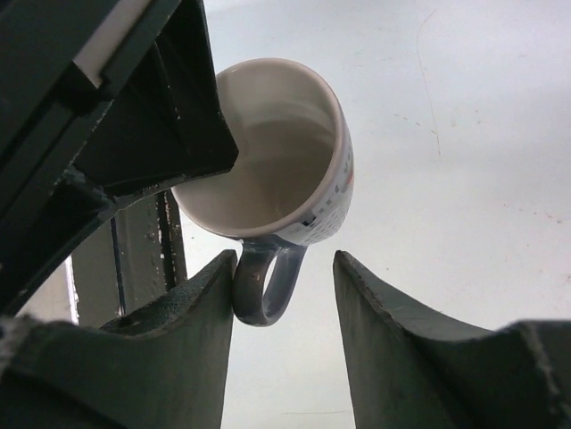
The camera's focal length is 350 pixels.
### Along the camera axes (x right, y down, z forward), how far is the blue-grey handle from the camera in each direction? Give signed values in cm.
(-1.2, 3.5, 13.5)

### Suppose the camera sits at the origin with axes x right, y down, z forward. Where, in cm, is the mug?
(-0.4, -0.9, 18.5)

